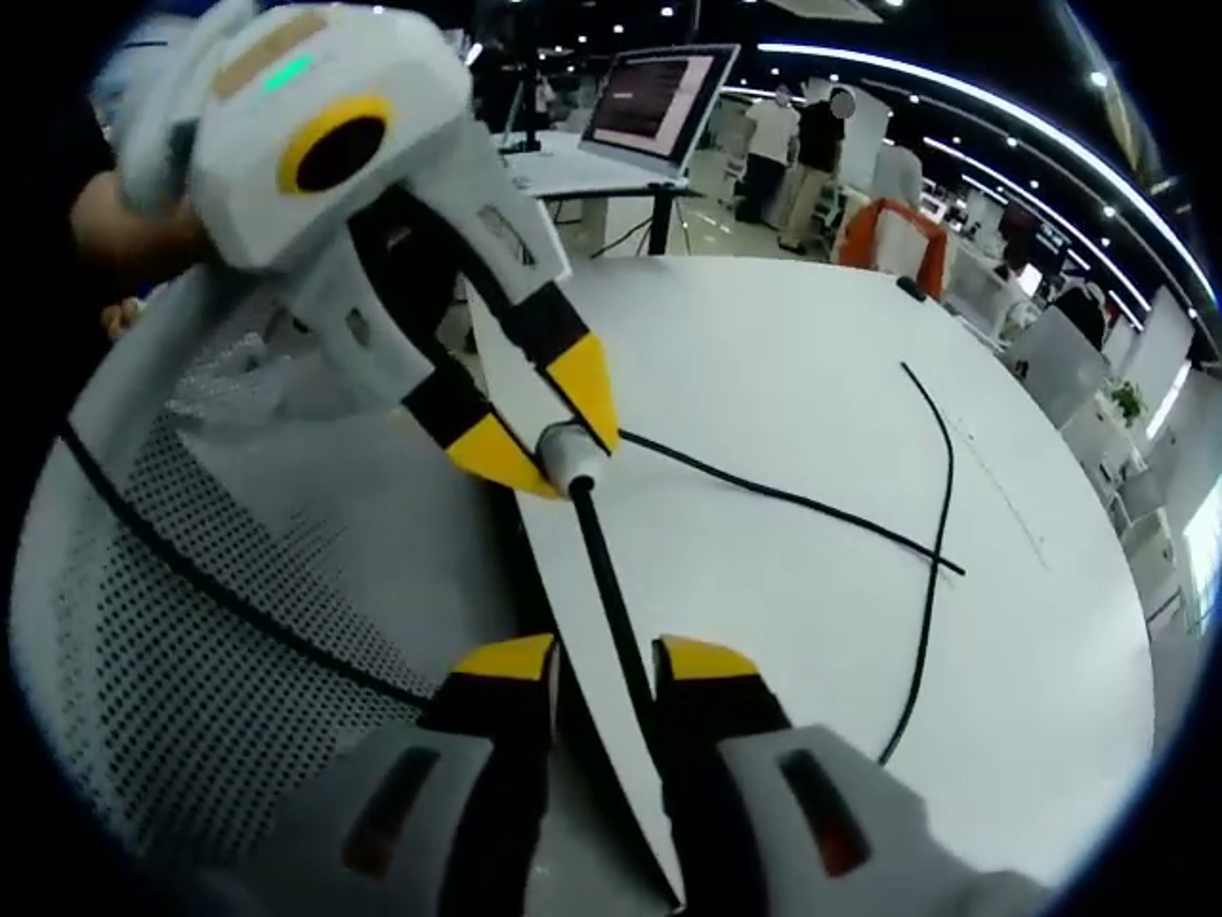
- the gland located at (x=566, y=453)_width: 2.0cm
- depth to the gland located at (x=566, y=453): 13.6cm
